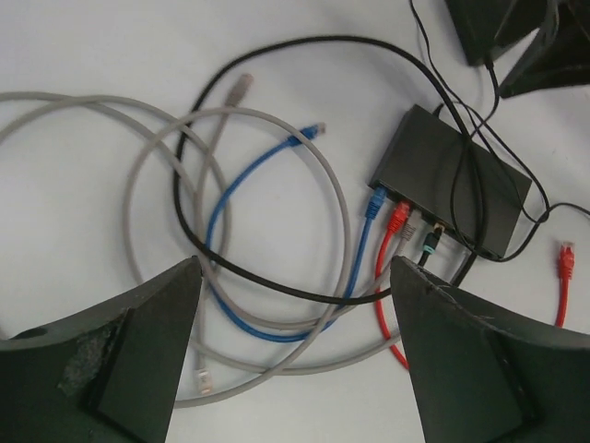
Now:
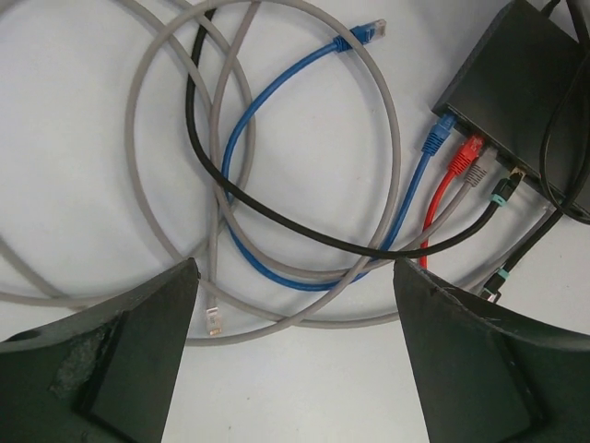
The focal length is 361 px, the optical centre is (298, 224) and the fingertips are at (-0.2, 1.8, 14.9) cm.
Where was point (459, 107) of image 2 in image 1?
[388, 181]
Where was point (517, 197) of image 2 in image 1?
[442, 246]
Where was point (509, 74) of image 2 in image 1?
[419, 156]
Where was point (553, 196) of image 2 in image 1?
[467, 242]
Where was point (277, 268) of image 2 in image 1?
[257, 323]
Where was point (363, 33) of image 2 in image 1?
[310, 133]
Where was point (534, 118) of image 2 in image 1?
[442, 187]
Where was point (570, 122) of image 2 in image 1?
[468, 187]
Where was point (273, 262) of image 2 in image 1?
[254, 319]
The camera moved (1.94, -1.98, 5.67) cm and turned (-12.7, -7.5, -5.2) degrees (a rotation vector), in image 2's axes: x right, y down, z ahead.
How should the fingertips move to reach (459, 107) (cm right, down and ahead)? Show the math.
Same point in image 1: (388, 181)
Lens distortion: small
Without the rotation = (388, 181) rotated by (12.7, 7.5, 5.2) degrees = (454, 104)
Disparity in x = 454 − 459 = -5 px, too small to triangulate
Estimated depth ≈ 27.1 cm
Right of the camera = (x − centre x) × depth ÷ focal length = (459 − 298) × 27.1 ÷ 361 = 12.1 cm
Down from the camera = (y − centre y) × depth ÷ focal length = (107 − 224) × 27.1 ÷ 361 = -8.8 cm
From the fingertips = (right, down, depth) − fingertips = (12.1, -8.8, 27.1) − (-0.2, 1.8, 14.9) = (12.3, -10.6, 12.2) cm
Between the fingers? no
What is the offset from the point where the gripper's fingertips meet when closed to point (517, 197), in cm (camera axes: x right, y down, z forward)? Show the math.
Same point in image 1: (442, 246)
Lens distortion: small
Without the rotation = (442, 246) rotated by (12.7, 7.5, 5.2) degrees = (502, 181)
Disparity in y = 181 − 197 = -16 px
Pixels from centre = 181 − 224 = -43 px
Depth = (focal length × move down − pixels from centre × move ahead) ÷ disparity = (361 × (-1.98) − (-43) × 5.67) ÷ (-16) = (-714.78 − (-243.81)) ÷ (-16) = -470.97 ÷ (-16) = 29.4 cm
Right of the camera ≈ 18.0 cm
Down from the camera ≈ -2.2 cm
From the fingertips = (right, down, depth) − fingertips = (18.0, -2.2, 29.4) − (-0.2, 1.8, 14.9) = (18.2, -4.0, 14.5) cm
Between the fingers? no
